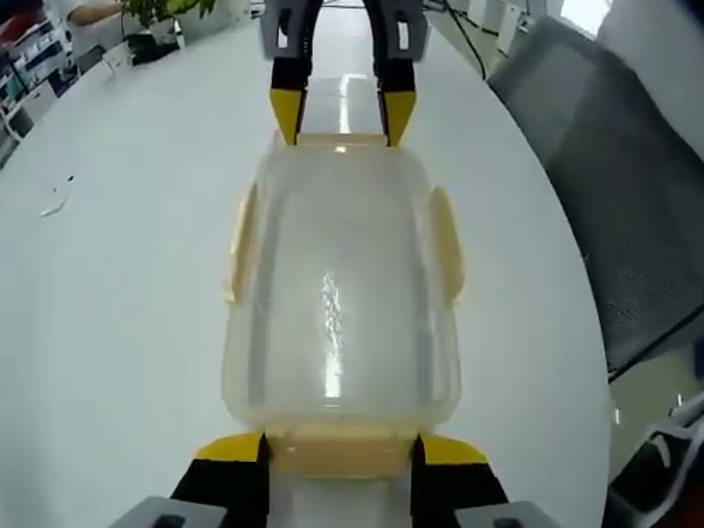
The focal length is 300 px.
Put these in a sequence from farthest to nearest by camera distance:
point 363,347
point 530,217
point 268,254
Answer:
point 530,217
point 268,254
point 363,347

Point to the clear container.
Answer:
(340, 302)

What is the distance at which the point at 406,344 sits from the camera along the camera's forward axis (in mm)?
132

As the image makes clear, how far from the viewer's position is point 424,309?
142 millimetres

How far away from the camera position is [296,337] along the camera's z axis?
13.1 cm

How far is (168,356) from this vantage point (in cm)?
16.2

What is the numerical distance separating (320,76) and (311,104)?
0.267 feet

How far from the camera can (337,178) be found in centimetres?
18.0

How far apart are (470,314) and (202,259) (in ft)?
0.629

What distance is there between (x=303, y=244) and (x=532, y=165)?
0.273m

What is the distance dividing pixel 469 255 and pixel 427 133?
146mm

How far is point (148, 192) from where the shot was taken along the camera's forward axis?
0.232 meters

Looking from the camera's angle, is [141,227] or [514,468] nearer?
[514,468]

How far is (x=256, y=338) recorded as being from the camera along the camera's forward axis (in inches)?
5.13

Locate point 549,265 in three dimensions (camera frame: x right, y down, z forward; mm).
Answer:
(165, -4, 209)

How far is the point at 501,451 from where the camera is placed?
0.465 feet

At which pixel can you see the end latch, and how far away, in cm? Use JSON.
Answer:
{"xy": [340, 452], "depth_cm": 9.6}

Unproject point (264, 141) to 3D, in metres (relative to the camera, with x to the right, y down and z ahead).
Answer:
(-0.083, -0.120, 0.262)

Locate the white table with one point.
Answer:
(79, 330)

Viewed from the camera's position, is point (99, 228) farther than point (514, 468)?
Yes
